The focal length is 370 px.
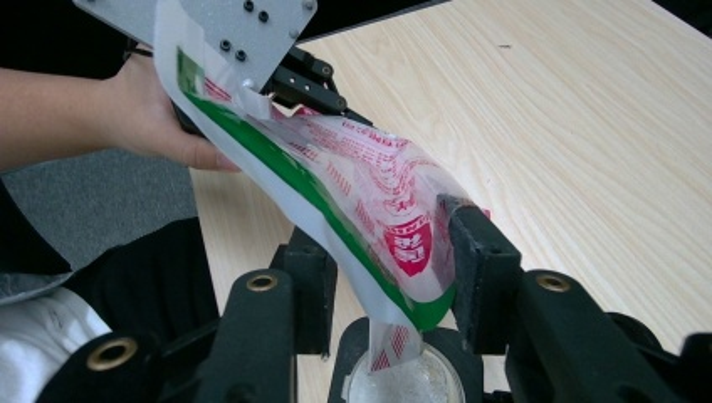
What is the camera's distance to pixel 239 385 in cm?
4.8

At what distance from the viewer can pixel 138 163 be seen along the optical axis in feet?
3.748

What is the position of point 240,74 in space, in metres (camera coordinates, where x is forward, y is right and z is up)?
(0.153, -0.048, 0.054)

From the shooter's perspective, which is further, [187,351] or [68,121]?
[68,121]

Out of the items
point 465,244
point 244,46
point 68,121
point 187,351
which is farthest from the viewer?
point 68,121

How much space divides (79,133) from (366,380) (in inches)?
9.73

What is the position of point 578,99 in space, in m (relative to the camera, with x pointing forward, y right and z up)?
(0.376, 0.233, 0.107)

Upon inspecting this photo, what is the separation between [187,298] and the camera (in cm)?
36.3

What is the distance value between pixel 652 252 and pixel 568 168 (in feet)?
0.307

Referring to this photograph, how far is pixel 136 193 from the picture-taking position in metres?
1.088

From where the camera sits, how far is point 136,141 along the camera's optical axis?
226 mm

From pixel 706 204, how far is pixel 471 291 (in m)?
0.357

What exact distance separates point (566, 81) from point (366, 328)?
0.357 m

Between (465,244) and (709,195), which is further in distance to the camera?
(709,195)

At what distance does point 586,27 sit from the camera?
1.423ft

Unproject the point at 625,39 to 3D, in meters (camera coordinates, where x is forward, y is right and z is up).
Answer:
(0.420, 0.315, 0.190)

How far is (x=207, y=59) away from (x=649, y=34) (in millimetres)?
509

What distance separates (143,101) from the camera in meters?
0.214

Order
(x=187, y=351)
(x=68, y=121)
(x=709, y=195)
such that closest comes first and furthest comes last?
(x=187, y=351) < (x=68, y=121) < (x=709, y=195)

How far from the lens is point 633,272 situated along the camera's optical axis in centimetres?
28.2

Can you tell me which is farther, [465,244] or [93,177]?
[93,177]

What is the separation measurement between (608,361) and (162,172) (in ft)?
4.097

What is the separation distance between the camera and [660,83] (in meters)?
0.383
